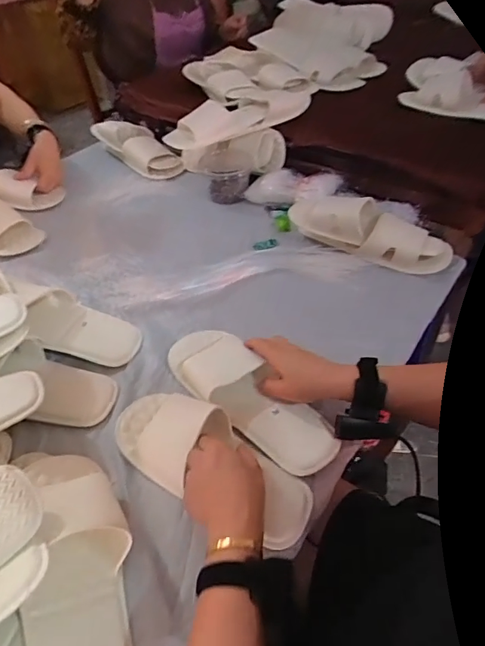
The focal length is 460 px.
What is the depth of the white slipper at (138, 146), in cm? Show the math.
Edge pixels: (103, 121), (176, 176)
True span across the line of sight: about 22.7 cm
Span in pixels = sqrt((176 - 103)^2 + (176 - 121)^2) = 91 px
Distance from the camera = focal length * true span / span in pixels = 460 * 22.7 / 91 = 114.7 cm
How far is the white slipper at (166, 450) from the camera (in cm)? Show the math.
Edge pixels: (124, 409), (306, 527)
True span across the line of sight: about 26.3 cm
Span in pixels = sqrt((306 - 124)^2 + (527 - 409)^2) = 217 px
Distance from the camera = focal length * true span / span in pixels = 460 * 26.3 / 217 = 55.8 cm
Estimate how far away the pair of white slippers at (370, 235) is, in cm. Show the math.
Edge pixels: (296, 202), (451, 262)
True span across the line of sight: about 30.6 cm
Span in pixels = sqrt((451 - 296)^2 + (262 - 202)^2) = 166 px
Distance from the camera = focal length * true span / span in pixels = 460 * 30.6 / 166 = 84.8 cm
